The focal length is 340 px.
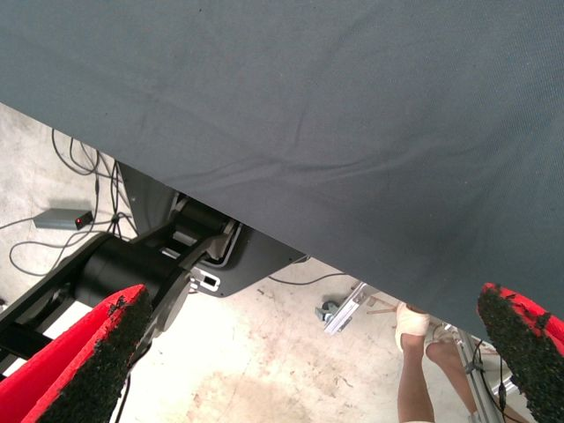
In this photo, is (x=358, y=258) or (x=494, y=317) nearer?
(x=494, y=317)

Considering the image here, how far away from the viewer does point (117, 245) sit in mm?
587

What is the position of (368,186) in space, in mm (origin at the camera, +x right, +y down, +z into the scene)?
(67, -17, 278)

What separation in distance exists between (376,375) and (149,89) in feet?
5.646

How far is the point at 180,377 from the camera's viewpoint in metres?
1.796

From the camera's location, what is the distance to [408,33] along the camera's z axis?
23.1 centimetres

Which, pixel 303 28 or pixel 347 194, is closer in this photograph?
pixel 303 28

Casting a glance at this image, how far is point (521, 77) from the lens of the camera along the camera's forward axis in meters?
0.230

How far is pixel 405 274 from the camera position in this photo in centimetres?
30.4

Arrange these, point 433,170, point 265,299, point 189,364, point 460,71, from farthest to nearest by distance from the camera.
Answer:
point 189,364, point 265,299, point 433,170, point 460,71

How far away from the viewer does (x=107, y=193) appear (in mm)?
1455

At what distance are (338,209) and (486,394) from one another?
2.837 ft

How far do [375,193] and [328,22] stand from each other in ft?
0.438

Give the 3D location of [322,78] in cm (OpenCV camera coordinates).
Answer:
(2.6, -9.5, 25.1)

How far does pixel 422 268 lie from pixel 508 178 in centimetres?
10.0

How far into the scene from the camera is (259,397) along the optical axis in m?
1.780

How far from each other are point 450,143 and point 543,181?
0.249 ft

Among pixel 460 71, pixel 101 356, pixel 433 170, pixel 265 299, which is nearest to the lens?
pixel 101 356

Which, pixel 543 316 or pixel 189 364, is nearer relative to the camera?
pixel 543 316

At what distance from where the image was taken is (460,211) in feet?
0.895

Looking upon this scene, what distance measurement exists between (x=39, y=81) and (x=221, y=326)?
1524mm

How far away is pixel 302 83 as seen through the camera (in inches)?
9.98

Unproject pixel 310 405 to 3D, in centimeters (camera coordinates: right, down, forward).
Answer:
(12.1, 104.2, 175.7)
